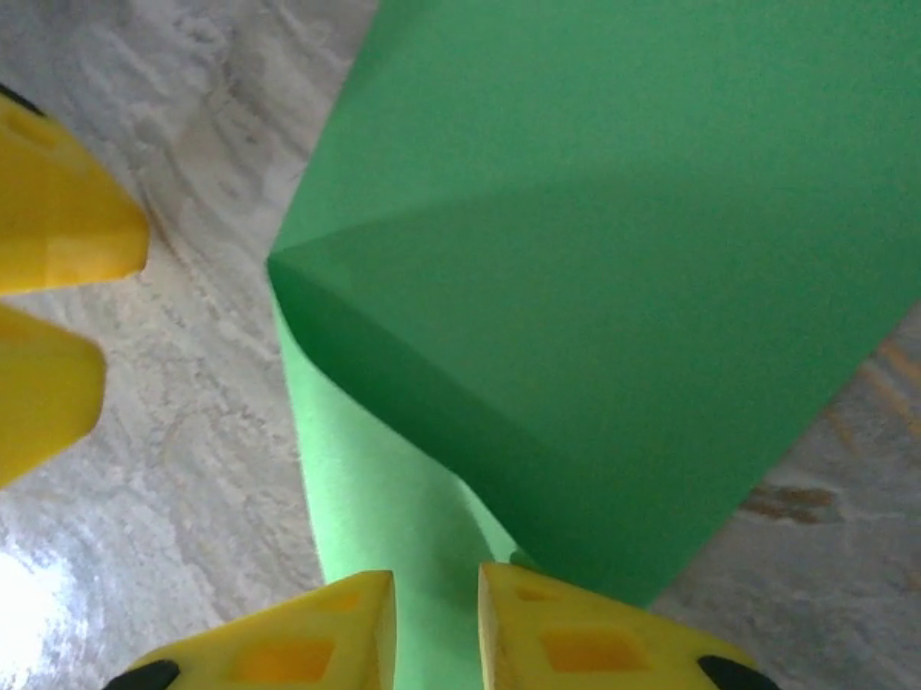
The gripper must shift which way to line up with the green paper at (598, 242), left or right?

right

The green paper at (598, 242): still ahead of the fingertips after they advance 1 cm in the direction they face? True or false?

true

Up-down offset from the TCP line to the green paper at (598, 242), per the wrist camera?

up: 4.9 cm

